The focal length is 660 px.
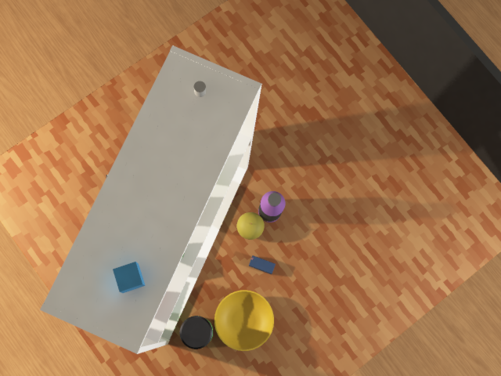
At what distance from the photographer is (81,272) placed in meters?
1.023

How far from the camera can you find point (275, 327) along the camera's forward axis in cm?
159.4

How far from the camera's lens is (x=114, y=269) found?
99.0 cm

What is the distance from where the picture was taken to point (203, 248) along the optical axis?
1615mm

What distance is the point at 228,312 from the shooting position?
5.215ft

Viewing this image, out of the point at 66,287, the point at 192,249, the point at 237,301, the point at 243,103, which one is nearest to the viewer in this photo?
the point at 66,287

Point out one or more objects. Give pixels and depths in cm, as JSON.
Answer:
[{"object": "can", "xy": [196, 332], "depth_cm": 147.6}, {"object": "bowl", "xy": [244, 320], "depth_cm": 159.0}]

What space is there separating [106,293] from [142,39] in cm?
174.1

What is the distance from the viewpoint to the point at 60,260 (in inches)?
63.18

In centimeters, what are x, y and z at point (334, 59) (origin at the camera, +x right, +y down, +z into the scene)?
(22.4, -34.3, 174.6)

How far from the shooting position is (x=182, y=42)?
173.7cm

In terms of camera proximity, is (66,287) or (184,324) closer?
(66,287)

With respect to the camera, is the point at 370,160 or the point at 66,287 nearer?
the point at 66,287

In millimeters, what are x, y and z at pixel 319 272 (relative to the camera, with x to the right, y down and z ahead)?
(172, 209, 1626)

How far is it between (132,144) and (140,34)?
1.622m

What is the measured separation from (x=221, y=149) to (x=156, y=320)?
0.416m

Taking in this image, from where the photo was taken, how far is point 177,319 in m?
1.577

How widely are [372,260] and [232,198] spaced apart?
38.1 centimetres
